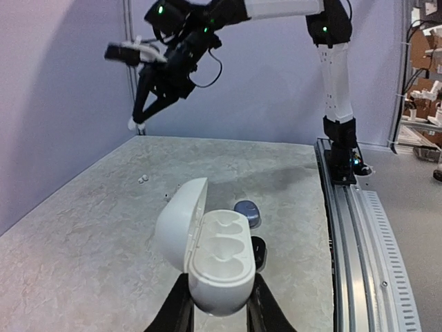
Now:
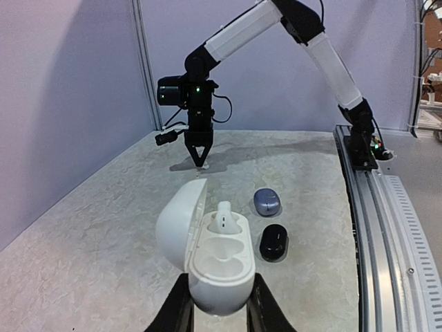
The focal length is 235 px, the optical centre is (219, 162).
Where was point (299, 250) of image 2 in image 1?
[277, 262]
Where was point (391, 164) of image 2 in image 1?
[369, 179]
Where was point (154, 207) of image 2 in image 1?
[136, 214]
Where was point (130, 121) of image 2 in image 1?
[114, 124]
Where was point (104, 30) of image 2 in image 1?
[94, 31]
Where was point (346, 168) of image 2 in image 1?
[325, 182]
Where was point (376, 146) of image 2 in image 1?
[355, 162]
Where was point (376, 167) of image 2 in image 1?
[354, 182]
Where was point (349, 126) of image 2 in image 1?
[330, 140]
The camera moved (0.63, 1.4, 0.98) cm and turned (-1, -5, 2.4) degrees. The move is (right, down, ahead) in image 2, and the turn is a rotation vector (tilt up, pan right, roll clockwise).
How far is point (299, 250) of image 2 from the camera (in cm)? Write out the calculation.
In image 1: (277, 262)
Lens distortion: too large to triangulate
Depth by eye ≈ 33.1 cm
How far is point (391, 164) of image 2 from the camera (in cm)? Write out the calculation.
In image 1: (369, 179)
Lens distortion: too large to triangulate
Depth by eye ≈ 49.7 cm
